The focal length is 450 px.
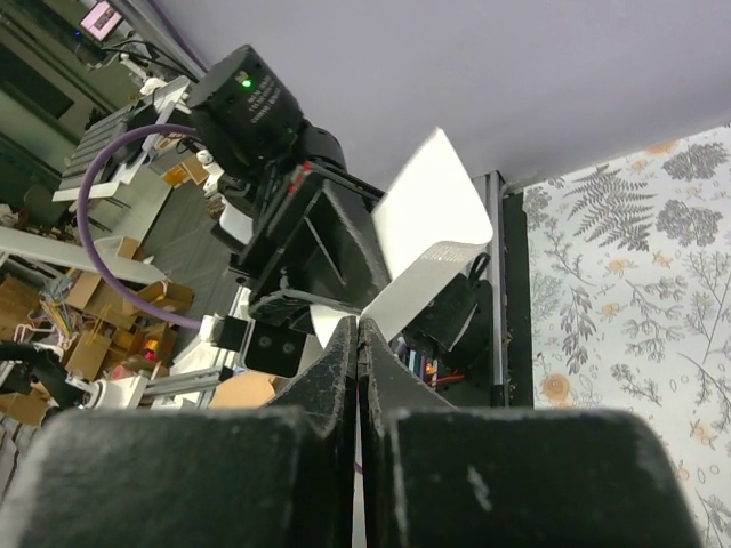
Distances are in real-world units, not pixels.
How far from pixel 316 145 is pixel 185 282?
10.427ft

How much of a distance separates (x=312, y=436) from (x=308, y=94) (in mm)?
689

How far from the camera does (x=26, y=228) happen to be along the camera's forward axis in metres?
3.749

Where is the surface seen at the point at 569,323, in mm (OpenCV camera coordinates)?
(233, 55, 505)

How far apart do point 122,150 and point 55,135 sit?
4.236 m

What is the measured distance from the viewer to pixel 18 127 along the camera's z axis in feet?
12.319

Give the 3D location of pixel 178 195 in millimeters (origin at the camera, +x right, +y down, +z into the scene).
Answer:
(-1872, -808, 4513)

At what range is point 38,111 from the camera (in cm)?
384.3

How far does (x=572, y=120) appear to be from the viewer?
2.040 ft

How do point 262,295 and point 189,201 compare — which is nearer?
point 262,295

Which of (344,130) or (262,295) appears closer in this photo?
(262,295)

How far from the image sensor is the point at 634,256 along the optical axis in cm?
50.4

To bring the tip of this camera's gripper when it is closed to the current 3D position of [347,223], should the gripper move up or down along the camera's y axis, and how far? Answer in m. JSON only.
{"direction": "up", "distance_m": 0.042}

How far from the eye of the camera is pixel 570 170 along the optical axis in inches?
25.09

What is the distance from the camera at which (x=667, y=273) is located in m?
0.473

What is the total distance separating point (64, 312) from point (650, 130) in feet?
11.075

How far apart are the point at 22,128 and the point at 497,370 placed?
467.1cm

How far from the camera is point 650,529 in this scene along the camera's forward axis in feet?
0.094

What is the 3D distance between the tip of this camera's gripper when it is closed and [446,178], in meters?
0.072

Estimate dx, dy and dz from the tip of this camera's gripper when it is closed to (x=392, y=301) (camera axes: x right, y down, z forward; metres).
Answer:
(0.013, -0.007, 0.025)

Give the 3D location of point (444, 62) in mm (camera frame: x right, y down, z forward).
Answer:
(107, -281, 586)

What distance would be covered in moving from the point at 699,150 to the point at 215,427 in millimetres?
666

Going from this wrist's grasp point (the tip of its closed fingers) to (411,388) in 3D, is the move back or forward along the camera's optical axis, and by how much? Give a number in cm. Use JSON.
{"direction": "back", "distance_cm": 6.2}

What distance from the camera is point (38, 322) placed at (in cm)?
307.3

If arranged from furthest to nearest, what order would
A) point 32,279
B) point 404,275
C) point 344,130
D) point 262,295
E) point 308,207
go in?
point 32,279 → point 344,130 → point 262,295 → point 308,207 → point 404,275

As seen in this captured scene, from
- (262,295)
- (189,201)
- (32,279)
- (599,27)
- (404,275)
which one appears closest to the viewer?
(404,275)

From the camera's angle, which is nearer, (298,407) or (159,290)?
(298,407)
